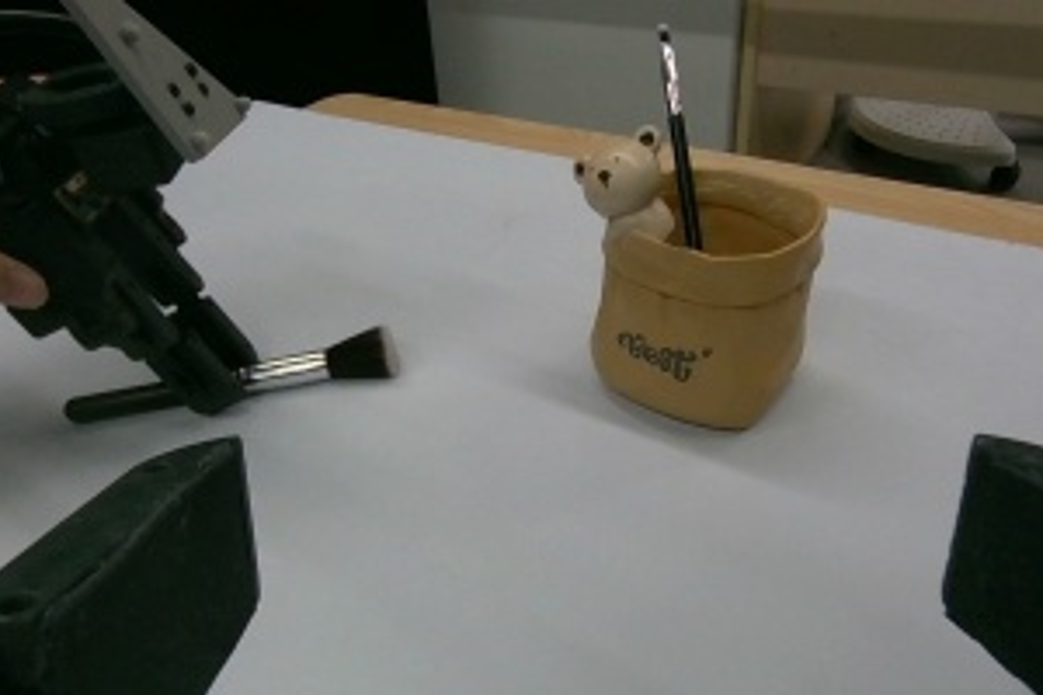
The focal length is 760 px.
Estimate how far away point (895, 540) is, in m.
0.25
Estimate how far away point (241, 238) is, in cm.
46.5
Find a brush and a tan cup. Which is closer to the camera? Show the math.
Brush: pixel (359, 356), depth ≈ 33.6 cm
Tan cup: pixel (697, 324), depth ≈ 26.3 cm
Compare the depths: 26.3 < 33.6
Closer to the camera: tan cup
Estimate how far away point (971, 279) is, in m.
0.36
